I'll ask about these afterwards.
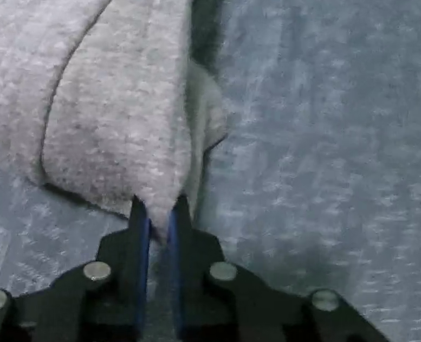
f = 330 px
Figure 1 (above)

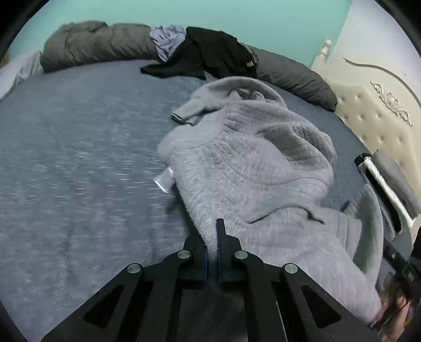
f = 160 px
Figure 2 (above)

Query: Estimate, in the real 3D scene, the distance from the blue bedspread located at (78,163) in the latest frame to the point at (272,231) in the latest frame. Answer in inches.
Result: The point at (272,231) in the latest frame lies at a distance from the blue bedspread located at (78,163) in the latest frame of about 9.9 inches.
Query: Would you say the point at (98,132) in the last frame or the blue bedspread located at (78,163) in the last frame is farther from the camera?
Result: Seen from the camera, of the point at (98,132) in the last frame and the blue bedspread located at (78,163) in the last frame the further one is the point at (98,132) in the last frame.
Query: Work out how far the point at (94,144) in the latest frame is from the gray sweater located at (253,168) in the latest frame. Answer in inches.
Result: Taking depth into account, the point at (94,144) in the latest frame and the gray sweater located at (253,168) in the latest frame are 9.1 inches apart.
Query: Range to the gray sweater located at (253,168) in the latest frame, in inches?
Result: The gray sweater located at (253,168) in the latest frame has a depth from the camera of 7.3 inches.
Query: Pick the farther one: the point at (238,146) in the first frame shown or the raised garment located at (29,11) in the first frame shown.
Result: Of the point at (238,146) in the first frame shown and the raised garment located at (29,11) in the first frame shown, the one farther from the camera is the point at (238,146) in the first frame shown.
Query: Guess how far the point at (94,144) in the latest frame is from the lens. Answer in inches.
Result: Relative to the camera, the point at (94,144) in the latest frame sits at a depth of 7.8 inches.
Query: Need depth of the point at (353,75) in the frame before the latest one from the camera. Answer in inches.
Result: The z-distance from the camera to the point at (353,75) in the frame before the latest one is 7.7 inches.
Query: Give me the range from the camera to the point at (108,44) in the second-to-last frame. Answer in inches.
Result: The distance between the lens and the point at (108,44) in the second-to-last frame is 4.5 inches.
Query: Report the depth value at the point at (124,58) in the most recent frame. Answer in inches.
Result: The depth at the point at (124,58) in the most recent frame is 18.3 inches.
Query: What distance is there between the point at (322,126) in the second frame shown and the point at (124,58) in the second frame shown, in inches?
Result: The point at (322,126) in the second frame shown and the point at (124,58) in the second frame shown are 36.4 inches apart.
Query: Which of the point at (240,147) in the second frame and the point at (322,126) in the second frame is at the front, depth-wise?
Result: Out of the point at (240,147) in the second frame and the point at (322,126) in the second frame, closest to the camera is the point at (240,147) in the second frame.
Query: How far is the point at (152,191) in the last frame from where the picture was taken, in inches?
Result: The point at (152,191) in the last frame appears at a camera distance of 7.4 inches.
